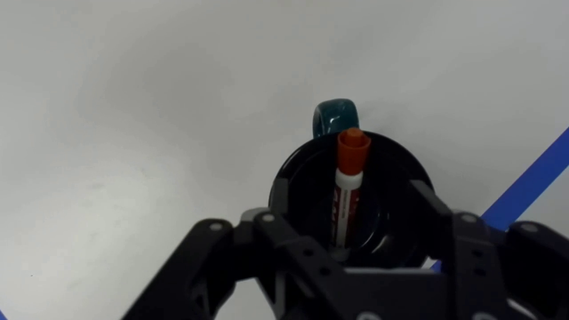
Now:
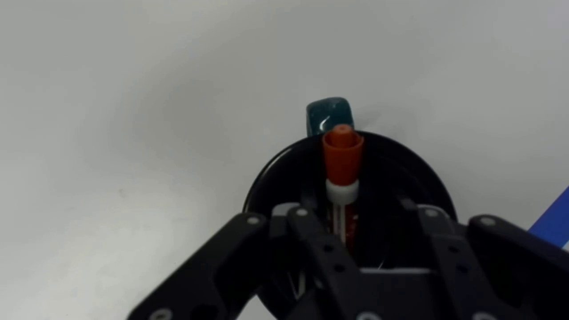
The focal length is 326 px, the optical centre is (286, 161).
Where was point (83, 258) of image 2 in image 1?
[111, 229]
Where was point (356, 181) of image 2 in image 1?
[361, 172]
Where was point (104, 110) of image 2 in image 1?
[123, 94]
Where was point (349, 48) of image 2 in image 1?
[349, 47]
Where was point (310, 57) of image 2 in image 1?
[315, 54]
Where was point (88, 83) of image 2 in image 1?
[107, 68]
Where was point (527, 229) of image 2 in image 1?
[487, 209]
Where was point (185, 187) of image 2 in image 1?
[202, 168]
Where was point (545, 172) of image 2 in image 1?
[505, 163]
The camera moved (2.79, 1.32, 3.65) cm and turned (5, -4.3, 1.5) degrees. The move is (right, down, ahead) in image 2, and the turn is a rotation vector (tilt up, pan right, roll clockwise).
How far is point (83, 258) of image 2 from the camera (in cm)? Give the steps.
Same point in image 1: (111, 229)
Lens distortion: small
Corrected for the turn = (111, 229) rotated by (-5, 4.3, -1.5) degrees = (140, 260)
Shift in x = 140 − 83 = 57 px
Pixels from centre = 140 − 286 = -146 px
Depth = (focal length × move right − pixels from centre × move ahead) ÷ shift = (326 × 2.79 − (-146) × 3.65) ÷ 57 = (909.54 − (-532.9)) ÷ 57 = 1442.44 ÷ 57 = 25.3 cm
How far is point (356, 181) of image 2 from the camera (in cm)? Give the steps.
Same point in image 1: (361, 172)
Lens distortion: small
Corrected for the turn = (361, 172) rotated by (-5, 4.3, -1.5) degrees = (389, 199)
Shift in x = 389 − 356 = 33 px
Pixels from centre = 389 − 286 = 103 px
Depth = (focal length × move right − pixels from centre × move ahead) ÷ shift = (326 × 2.79 − 103 × 3.65) ÷ 33 = (909.54 − 375.95) ÷ 33 = 533.59 ÷ 33 = 16.2 cm
